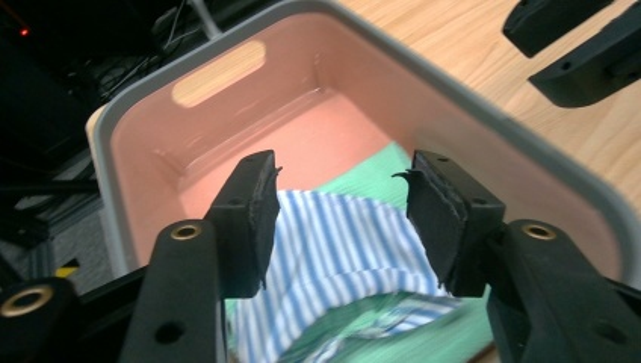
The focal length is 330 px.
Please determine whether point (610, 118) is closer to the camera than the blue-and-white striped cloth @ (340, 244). No.
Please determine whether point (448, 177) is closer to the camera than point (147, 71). Yes.
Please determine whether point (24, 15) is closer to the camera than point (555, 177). No.
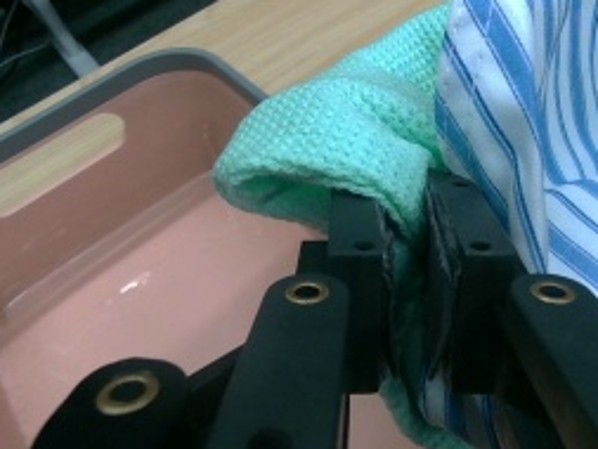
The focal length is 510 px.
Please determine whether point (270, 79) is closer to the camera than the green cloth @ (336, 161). No.
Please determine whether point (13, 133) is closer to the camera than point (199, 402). No.
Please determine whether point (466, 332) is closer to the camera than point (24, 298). Yes.
